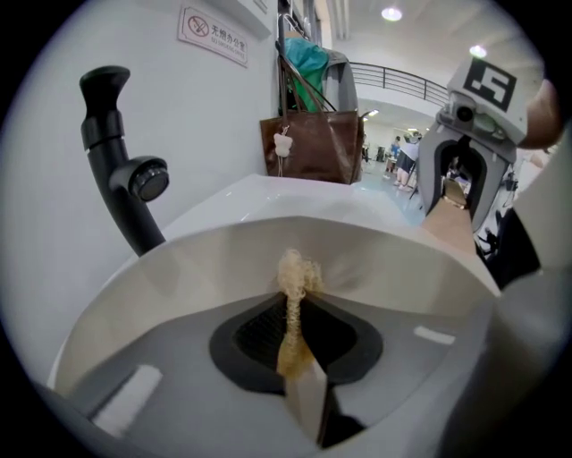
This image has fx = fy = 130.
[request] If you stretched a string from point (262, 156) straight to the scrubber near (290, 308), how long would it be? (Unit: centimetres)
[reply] The distance is about 52.6 cm.
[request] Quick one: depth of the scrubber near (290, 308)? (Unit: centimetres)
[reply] It's roughly 9.7 cm from the lens.
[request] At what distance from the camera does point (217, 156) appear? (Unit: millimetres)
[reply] Approximately 299 mm.
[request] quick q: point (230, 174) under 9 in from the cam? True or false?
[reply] False.
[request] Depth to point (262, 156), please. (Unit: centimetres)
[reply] 48.6 cm, roughly.
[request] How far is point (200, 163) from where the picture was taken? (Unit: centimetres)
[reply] It's 25.9 cm away.
